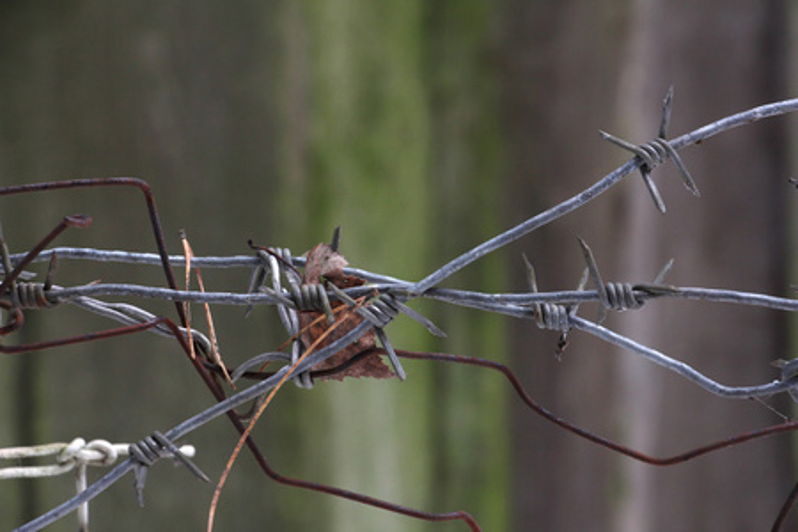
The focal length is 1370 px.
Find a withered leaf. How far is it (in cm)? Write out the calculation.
Pixel: (343, 321)
Edge pixels: (314, 247), (357, 376)
Apparent span = √((357 − 314)² + (376 − 247)²) = 136 px
True span ≈ 3.9 cm
Distance from the camera = focal length × true span / apparent span = 1370 × 3.9 / 136 = 39.3 cm
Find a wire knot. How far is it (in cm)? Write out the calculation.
Pixel: (657, 155)
Edge pixels: (664, 213), (665, 94)
Apparent span = √((665 − 664)² + (213 − 94)²) = 119 px
True span ≈ 3.2 cm
Distance from the camera = focal length × true span / apparent span = 1370 × 3.2 / 119 = 36.8 cm
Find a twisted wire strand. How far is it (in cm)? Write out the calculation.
Pixel: (291, 304)
Edge pixels: (275, 249), (311, 387)
Apparent span = √((311 − 275)² + (387 − 249)²) = 143 px
True span ≈ 4.1 cm
Distance from the camera = focal length × true span / apparent span = 1370 × 4.1 / 143 = 39.3 cm
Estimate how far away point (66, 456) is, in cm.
43.7
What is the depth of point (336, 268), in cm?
39.2
